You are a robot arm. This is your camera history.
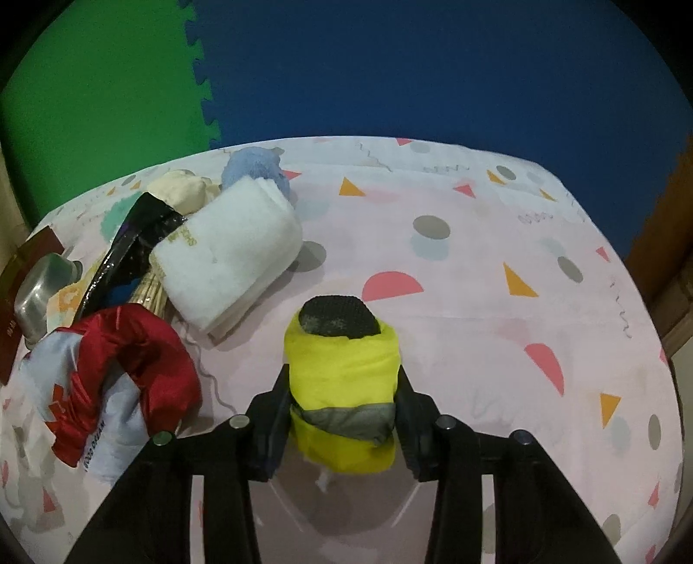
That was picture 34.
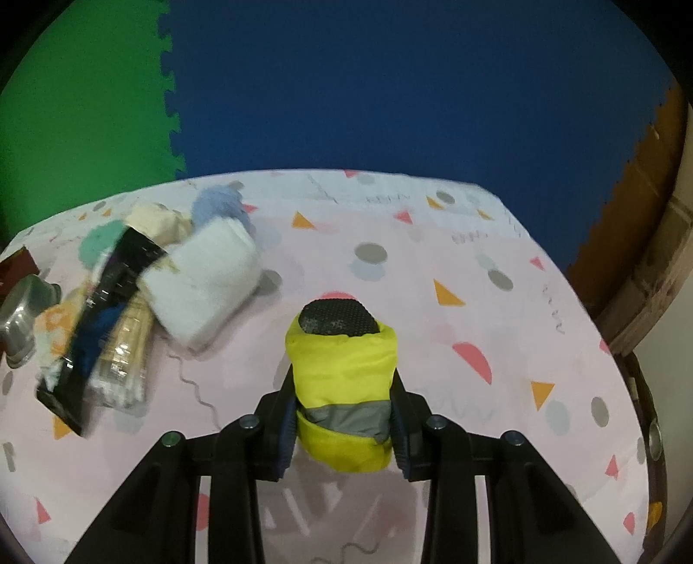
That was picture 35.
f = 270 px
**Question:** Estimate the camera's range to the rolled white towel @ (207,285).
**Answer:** Approximately 15.4 cm.

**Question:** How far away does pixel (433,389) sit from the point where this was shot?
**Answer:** Approximately 16.1 cm.

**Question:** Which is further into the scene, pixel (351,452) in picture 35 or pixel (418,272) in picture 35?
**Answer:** Pixel (418,272) in picture 35.

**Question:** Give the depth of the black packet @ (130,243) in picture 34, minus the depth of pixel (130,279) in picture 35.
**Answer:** -2.5 cm.

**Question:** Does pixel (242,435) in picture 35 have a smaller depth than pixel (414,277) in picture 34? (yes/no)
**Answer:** Yes.

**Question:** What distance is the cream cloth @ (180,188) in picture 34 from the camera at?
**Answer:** Approximately 16.3 cm.

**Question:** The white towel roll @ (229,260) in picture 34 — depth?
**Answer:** Approximately 12.6 cm.

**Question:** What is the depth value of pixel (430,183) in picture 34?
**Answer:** Approximately 24.8 cm.

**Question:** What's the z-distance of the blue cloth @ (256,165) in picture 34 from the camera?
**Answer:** Approximately 17.5 cm.

